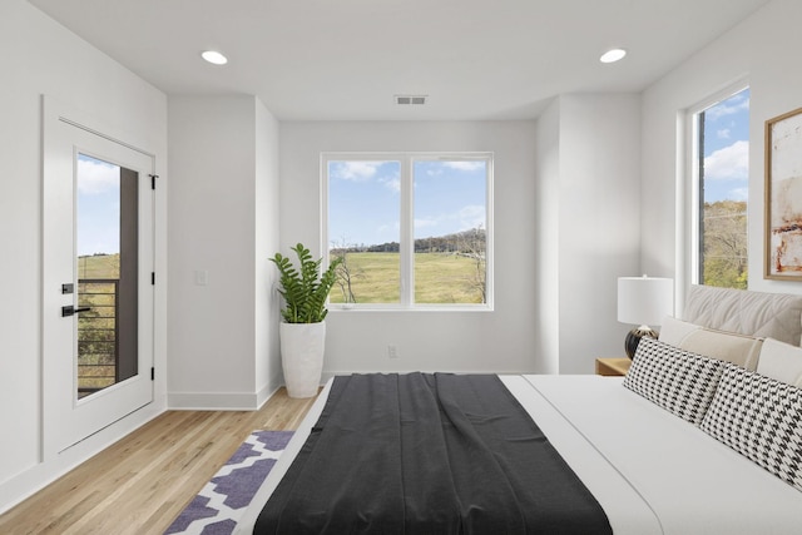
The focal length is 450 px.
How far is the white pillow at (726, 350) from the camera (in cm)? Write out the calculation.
Edges: (683, 339), (758, 358)
Physical size ≈ 35.0 cm
Apparent size = √((758 - 683)² + (358 - 339)²) = 77 px
Depth = focal length × physical size / apparent size = 450 × 35.0 / 77 = 204.5 cm
